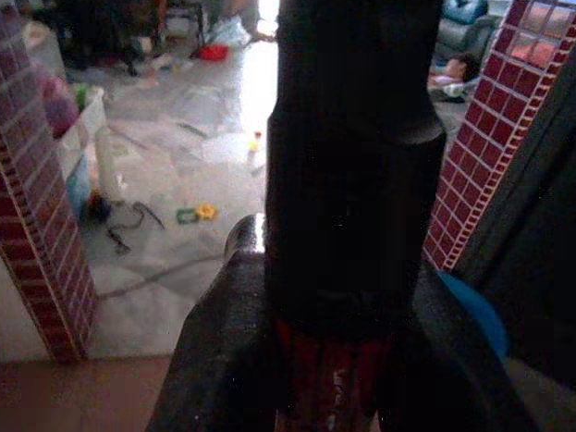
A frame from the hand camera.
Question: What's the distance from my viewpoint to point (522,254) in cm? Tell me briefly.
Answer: Somewhere near 83.9cm.

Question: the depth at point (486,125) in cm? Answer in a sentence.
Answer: Its depth is about 76.1cm.

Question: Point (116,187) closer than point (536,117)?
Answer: no

